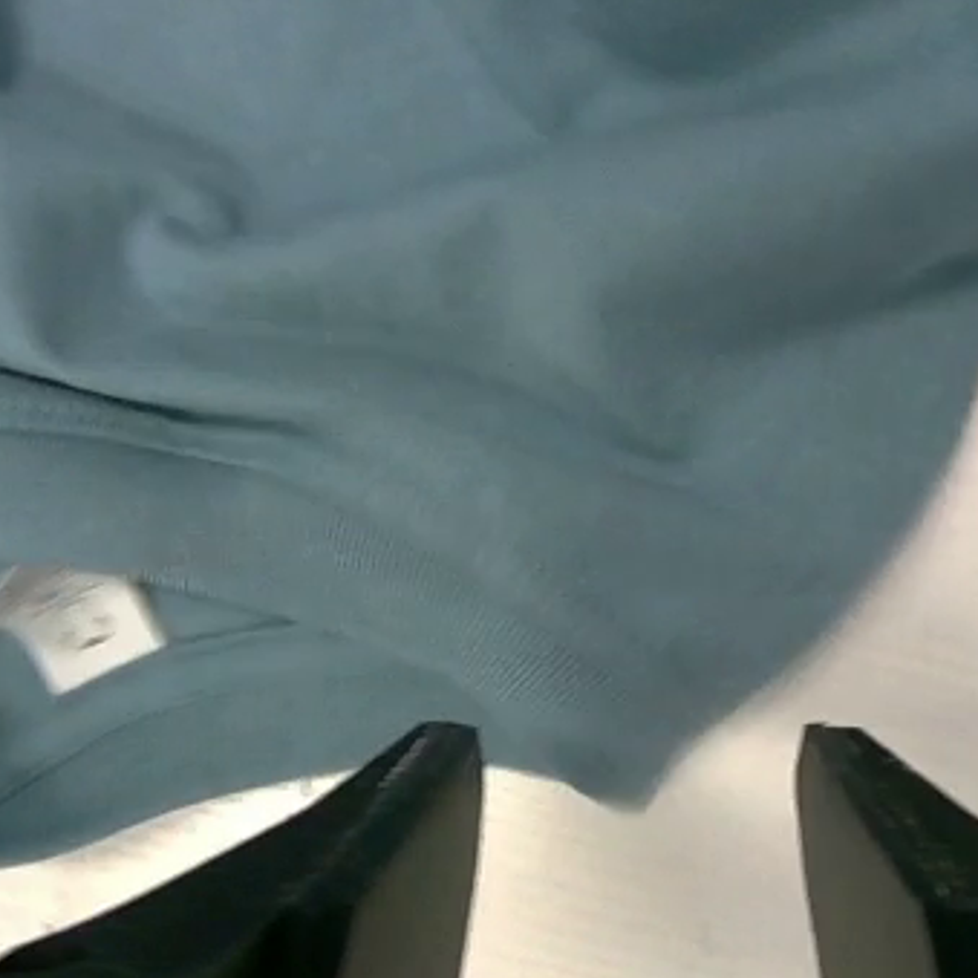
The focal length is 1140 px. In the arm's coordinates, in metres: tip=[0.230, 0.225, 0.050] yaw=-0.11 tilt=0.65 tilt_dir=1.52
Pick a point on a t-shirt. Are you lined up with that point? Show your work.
T-shirt: pixel (295, 330)
Spot straight below the gripper: (653, 658)
Gap right in the image ~ -0.056 m
Gap up in the image ~ 0.055 m
Image right, in the arm's axes = (cos(yaw), sin(yaw)) = (cos(-0.11), sin(-0.11)) = (0.994, -0.110)
Image up, in the arm's axes = (-sin(yaw), cos(yaw)) = (0.110, 0.994)
Move = gap right * image right + gap up * image up = -0.056 * (0.994, -0.110) + 0.055 * (0.110, 0.994) = (-0.050, 0.061) m
Target = tip + move = (0.230, 0.225) + (-0.050, 0.061) = (0.180, 0.286) m
Distance to move = sqrt((-0.050)**2 + 0.061**2) = 0.079 m
Lined up (within 0.02 m)? 0.079 >= 0.02, so no
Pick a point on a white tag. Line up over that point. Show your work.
White tag: pixel (79, 624)
Spot straight below the gripper: (653, 658)
Gap right in the image ~ -0.102 m
Gap up in the image ~ 0.005 m
Image right, in the arm's axes = (cos(yaw), sin(yaw)) = (cos(-0.11), sin(-0.11)) = (0.994, -0.110)
Image up, in the arm's axes = (-sin(yaw), cos(yaw)) = (0.110, 0.994)
Move = gap right * image right + gap up * image up = -0.102 * (0.994, -0.110) + 0.005 * (0.110, 0.994) = (-0.101, 0.016) m
Target = tip + move = (0.230, 0.225) + (-0.101, 0.016) = (0.129, 0.241) m
Distance to move = sqrt((-0.101)**2 + 0.016**2) = 0.102 m
Lined up already (within 0.02 m)? 0.102 >= 0.02, so no
